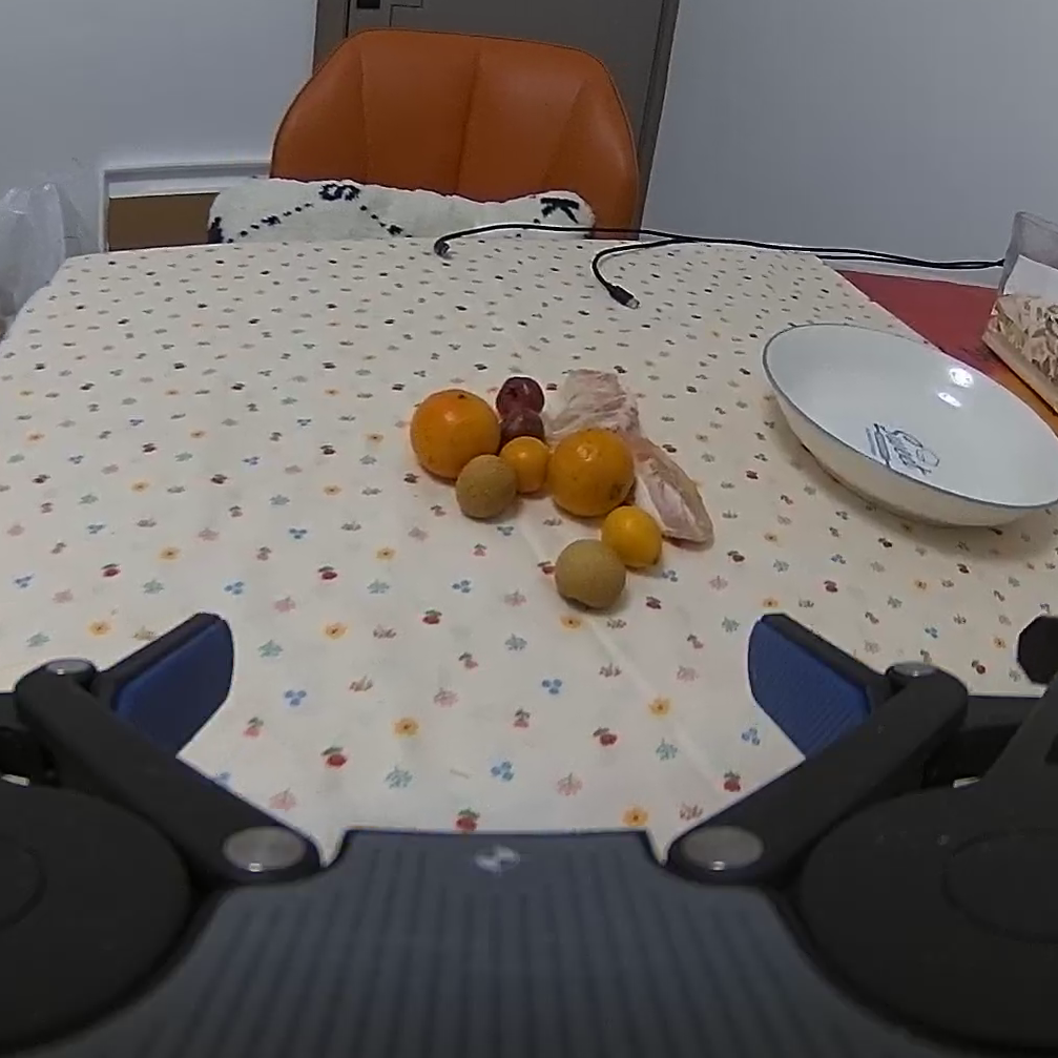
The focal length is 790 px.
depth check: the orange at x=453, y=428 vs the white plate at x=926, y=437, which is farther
white plate
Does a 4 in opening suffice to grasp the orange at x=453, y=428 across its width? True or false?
True.
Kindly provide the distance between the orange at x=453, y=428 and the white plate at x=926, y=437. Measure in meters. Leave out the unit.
0.309
